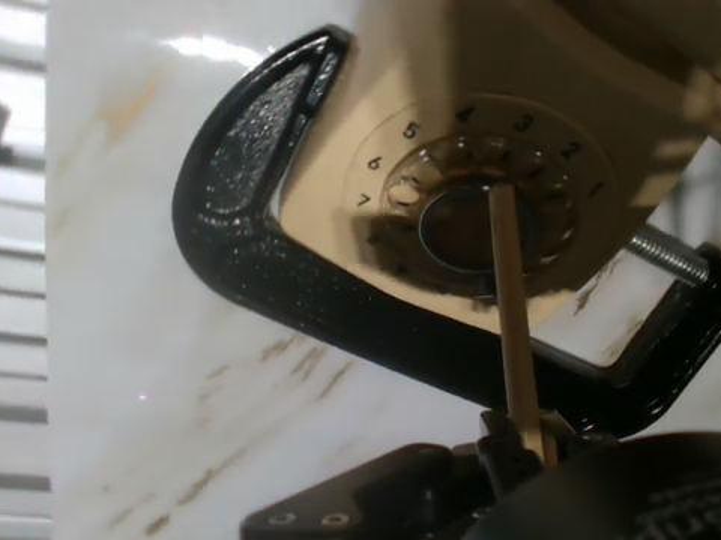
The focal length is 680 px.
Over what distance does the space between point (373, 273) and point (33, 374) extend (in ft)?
0.64

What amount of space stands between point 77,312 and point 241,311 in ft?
0.27

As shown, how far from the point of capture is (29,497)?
0.40 meters

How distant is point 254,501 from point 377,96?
0.27 meters

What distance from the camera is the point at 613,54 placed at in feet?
0.75

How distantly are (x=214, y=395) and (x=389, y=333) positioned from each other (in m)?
0.10

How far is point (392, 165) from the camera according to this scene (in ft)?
0.85

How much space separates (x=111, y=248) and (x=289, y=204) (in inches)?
4.21

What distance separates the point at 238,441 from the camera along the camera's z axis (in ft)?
1.29

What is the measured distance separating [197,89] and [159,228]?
7.2 centimetres

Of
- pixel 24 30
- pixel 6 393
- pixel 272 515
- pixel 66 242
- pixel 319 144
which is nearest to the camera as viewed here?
pixel 272 515

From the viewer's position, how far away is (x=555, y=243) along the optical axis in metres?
0.27

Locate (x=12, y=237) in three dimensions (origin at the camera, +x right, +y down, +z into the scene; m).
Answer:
(-0.169, -0.016, 0.345)

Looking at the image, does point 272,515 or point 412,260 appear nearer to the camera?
point 272,515

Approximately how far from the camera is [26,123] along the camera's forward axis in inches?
12.79

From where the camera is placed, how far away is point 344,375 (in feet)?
1.25

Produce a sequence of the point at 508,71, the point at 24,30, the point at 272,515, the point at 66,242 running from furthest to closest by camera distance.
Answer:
the point at 66,242 → the point at 24,30 → the point at 508,71 → the point at 272,515

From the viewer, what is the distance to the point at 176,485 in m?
0.40

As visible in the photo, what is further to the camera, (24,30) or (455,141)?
(24,30)

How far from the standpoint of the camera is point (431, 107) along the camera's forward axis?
0.791ft

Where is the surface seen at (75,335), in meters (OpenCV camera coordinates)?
(-0.147, 0.034, 0.364)

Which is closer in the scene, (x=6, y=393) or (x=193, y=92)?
(x=193, y=92)

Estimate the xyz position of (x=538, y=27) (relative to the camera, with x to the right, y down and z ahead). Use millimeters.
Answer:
(59, -80, 222)
